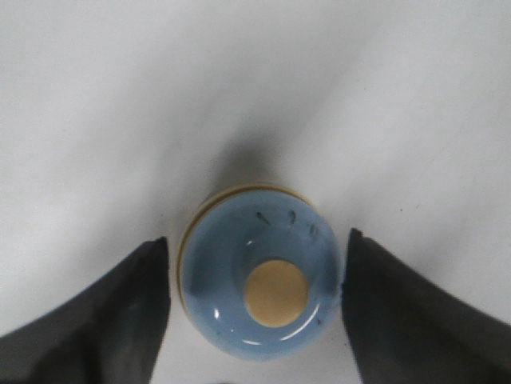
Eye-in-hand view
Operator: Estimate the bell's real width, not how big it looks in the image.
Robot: ~55 millimetres.
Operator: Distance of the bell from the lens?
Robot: ~116 millimetres.
